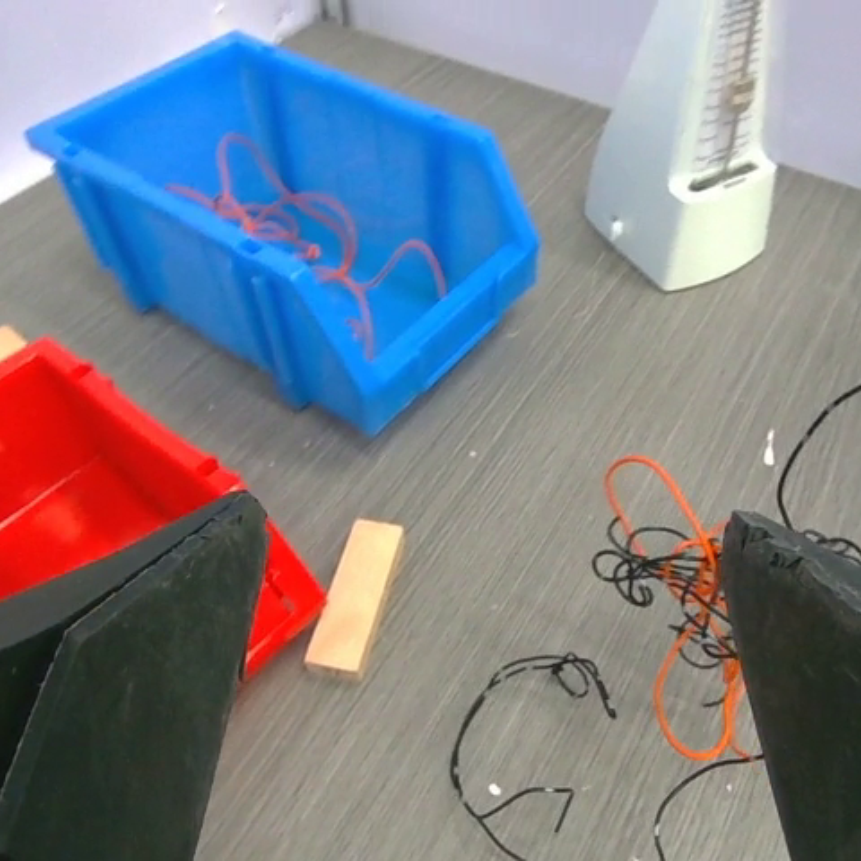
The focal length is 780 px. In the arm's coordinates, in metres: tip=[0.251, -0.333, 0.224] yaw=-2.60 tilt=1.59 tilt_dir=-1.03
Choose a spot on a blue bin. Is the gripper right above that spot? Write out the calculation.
Blue bin: at (365, 147)
Where the gripper would land: (497, 826)
Error right in the image ≈ -0.083 m
Error up in the image ≈ 0.358 m
Image right, in the arm's axes = (cos(yaw), sin(yaw)) = (cos(-2.60), sin(-2.60)) = (-0.857, -0.516)
Image up, in the arm's axes = (-sin(yaw), cos(yaw)) = (0.516, -0.857)
Move = error right × image right + error up × image up = -0.083 × (-0.857, -0.516) + 0.358 × (0.516, -0.857) = (0.256, -0.264) m
New position = tip + move = (0.251, -0.333) + (0.256, -0.264) = (0.507, -0.597) m
Distance to move = √(0.256² + (-0.264)²) = 0.368 m
Lined up (within 0.02 m)? 0.368 ≥ 0.02, so no
